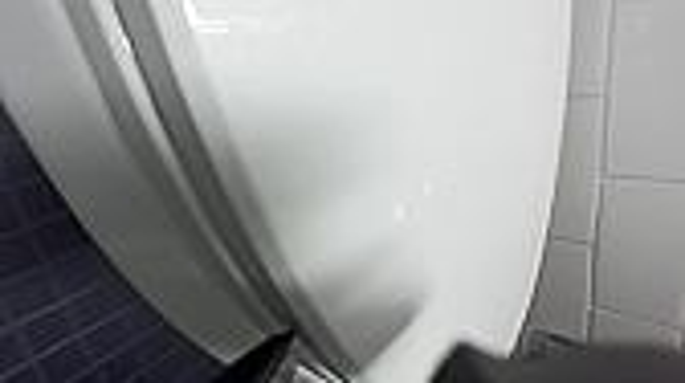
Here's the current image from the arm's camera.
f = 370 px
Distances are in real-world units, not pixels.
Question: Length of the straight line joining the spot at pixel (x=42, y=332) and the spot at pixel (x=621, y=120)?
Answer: ~68 centimetres

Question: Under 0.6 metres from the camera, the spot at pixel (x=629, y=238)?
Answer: yes

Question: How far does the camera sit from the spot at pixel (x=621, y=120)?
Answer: ~33 centimetres

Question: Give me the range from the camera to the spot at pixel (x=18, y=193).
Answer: ~42 centimetres

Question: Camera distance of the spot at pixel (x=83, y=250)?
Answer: ~48 centimetres

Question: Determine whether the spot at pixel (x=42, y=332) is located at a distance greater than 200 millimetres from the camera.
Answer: yes

